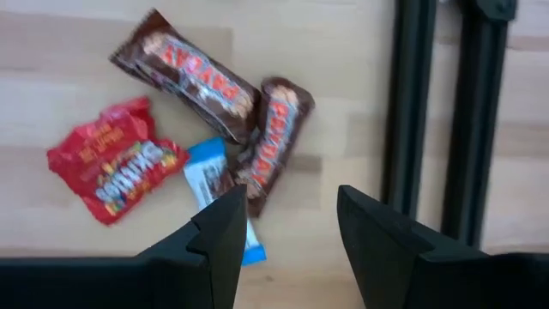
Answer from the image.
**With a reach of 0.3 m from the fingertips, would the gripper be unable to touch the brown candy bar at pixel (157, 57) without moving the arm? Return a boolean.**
false

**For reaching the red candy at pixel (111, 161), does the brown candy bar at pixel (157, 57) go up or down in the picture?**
down

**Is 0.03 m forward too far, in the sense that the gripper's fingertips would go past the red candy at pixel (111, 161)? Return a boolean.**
false

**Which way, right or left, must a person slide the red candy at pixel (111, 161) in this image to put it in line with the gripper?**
right

